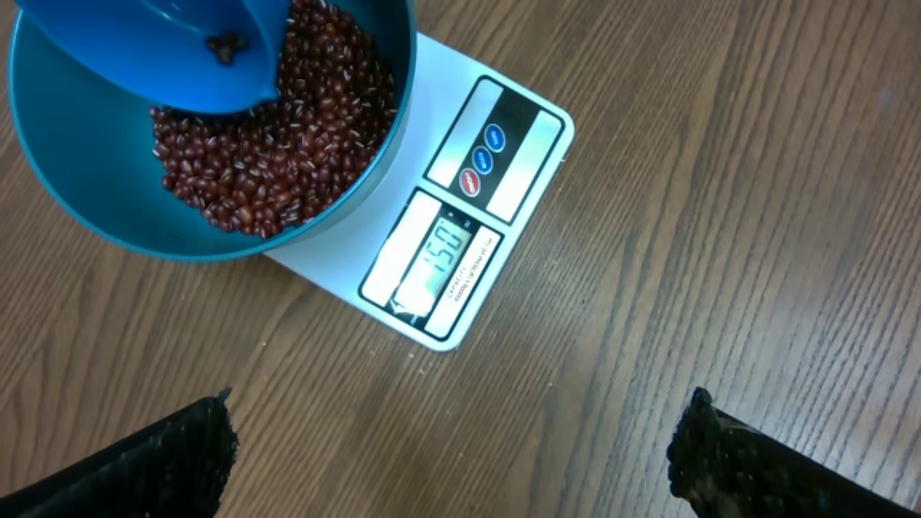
Taken left-right from the claw, the white scale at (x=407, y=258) is located 1 in to the left.
Among the teal bowl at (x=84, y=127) and the display at (x=439, y=253), the end effector's fingertips are closer to the display.
The fingertips would come level with the white scale after a forward move of 6 in.
